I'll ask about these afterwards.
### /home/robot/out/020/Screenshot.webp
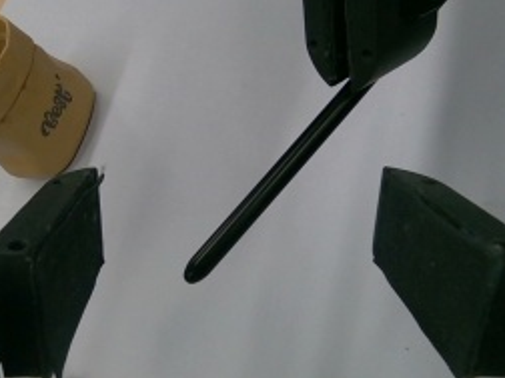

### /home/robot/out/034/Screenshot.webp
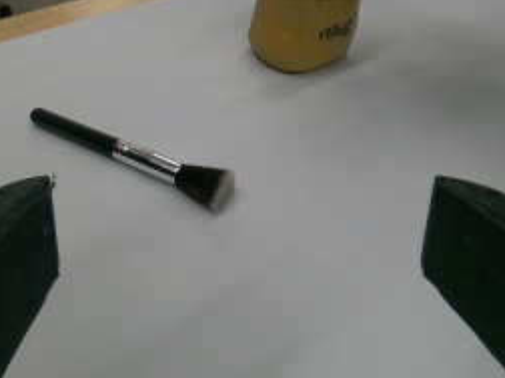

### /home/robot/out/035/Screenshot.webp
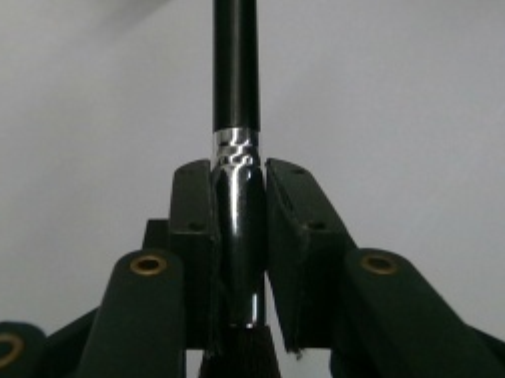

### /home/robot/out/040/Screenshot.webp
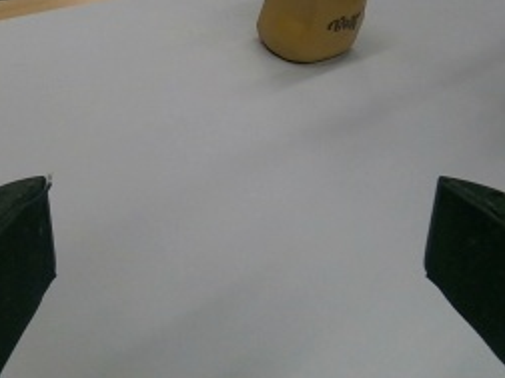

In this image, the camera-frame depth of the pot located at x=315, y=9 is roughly 12.6 in.
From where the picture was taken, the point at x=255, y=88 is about 12.6 in away.
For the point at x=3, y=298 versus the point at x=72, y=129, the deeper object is the point at x=72, y=129.
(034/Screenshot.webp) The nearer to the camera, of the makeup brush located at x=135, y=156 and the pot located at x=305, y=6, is the makeup brush.
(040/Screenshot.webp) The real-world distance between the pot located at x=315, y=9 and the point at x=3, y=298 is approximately 12.1 in.
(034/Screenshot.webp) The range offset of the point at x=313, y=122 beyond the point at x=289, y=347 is 4.4 in.
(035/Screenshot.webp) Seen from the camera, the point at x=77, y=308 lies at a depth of 6.5 in.
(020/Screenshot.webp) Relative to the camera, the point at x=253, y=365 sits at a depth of 7.7 in.
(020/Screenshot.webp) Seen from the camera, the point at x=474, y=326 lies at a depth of 3.0 in.
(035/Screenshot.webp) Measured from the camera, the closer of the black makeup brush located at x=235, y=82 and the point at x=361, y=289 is the point at x=361, y=289.
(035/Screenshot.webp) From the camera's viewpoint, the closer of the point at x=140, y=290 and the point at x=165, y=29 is the point at x=140, y=290.
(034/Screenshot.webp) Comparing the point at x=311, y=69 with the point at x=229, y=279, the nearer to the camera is the point at x=229, y=279.
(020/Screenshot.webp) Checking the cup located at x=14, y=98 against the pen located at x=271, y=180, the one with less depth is the pen.
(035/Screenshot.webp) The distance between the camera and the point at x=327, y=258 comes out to 3.0 in.
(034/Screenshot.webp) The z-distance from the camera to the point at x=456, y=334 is 8.1 in.
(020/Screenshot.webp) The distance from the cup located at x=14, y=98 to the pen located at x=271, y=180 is 7.5 in.
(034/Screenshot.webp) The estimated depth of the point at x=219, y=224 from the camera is 9.2 in.
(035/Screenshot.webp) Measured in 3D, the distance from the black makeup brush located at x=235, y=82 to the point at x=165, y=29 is 6.7 in.
